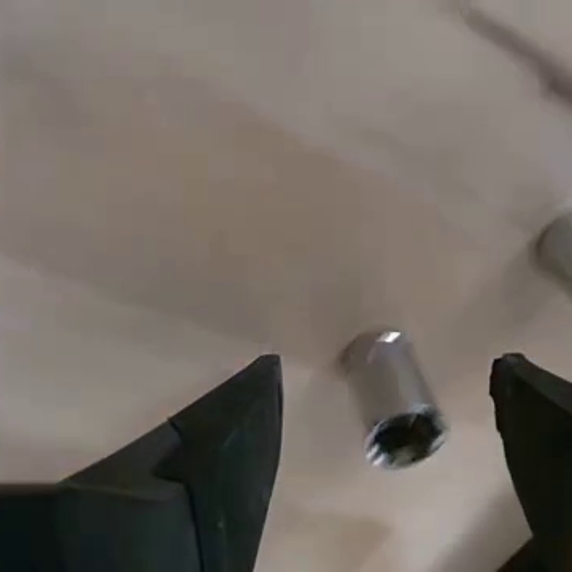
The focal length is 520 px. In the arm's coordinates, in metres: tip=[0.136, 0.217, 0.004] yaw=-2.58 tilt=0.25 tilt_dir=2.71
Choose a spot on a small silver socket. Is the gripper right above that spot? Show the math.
Small silver socket: at (386, 399)
Where the gripper would land: (392, 370)
Gap right in the image: about -0.001 m
Gap up in the image: about -0.004 m
Image right, in the arm's axes = (cos(yaw), sin(yaw)) = (cos(-2.58), sin(-2.58)) = (-0.846, -0.533)
Image up, in the arm's axes = (-sin(yaw), cos(yaw)) = (0.533, -0.846)
Move = gap right * image right + gap up * image up = -0.001 * (-0.846, -0.533) + (-0.004) * (0.533, -0.846) = (-0.001, 0.004) m
Goal = tip + move = (0.136, 0.217) + (-0.001, 0.004) = (0.135, 0.221) m
Length of the move = sqrt((-0.001)^2 + 0.004^2) = 0.004 m
Lined up (within 0.02 m)? 0.004 < 0.02, so yes
